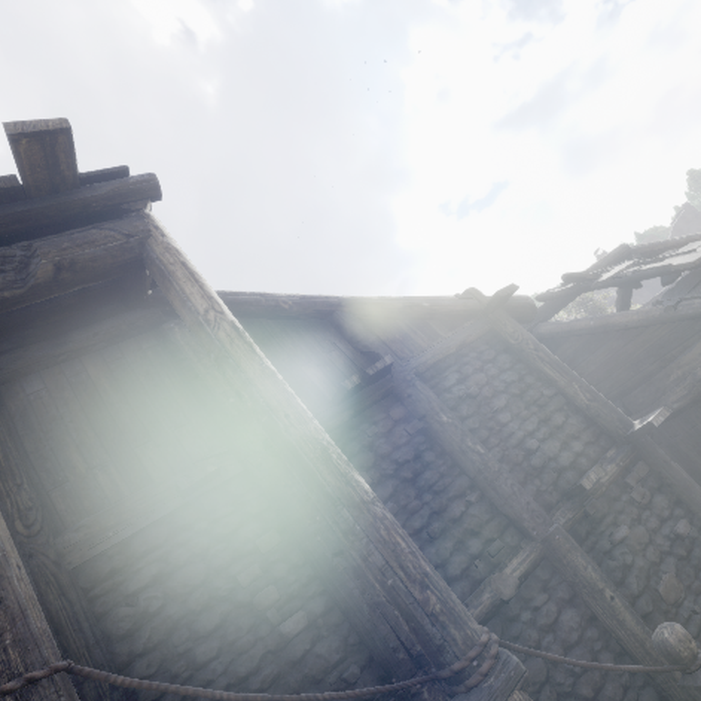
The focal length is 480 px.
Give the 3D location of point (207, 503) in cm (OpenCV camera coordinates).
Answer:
(-168, 180, 563)

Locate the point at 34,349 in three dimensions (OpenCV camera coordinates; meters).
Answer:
(-4.04, -0.02, 6.06)

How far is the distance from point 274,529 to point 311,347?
8.86 feet

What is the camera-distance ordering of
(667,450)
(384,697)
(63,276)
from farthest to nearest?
(667,450)
(384,697)
(63,276)

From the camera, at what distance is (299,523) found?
565 centimetres

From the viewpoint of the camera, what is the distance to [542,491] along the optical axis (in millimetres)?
6648

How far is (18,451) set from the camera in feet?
17.8

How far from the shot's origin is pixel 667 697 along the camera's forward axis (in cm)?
548

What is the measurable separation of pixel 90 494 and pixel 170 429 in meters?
1.11

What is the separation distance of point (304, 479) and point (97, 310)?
14.9 ft

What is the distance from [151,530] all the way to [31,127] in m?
4.14

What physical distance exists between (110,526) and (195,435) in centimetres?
135

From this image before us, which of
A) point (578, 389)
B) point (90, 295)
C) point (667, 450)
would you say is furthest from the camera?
point (667, 450)

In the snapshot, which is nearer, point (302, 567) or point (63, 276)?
point (63, 276)

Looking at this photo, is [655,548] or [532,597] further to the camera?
[655,548]

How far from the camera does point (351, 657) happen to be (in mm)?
5105

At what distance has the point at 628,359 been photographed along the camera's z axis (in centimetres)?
1044

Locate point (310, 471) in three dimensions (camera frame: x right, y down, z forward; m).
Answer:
(-0.33, 0.97, 3.85)

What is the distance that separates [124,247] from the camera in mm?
4686

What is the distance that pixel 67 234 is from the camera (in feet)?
14.9

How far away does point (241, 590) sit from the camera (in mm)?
5206

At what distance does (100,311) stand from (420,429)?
15.8 feet

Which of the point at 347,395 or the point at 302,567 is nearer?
the point at 302,567
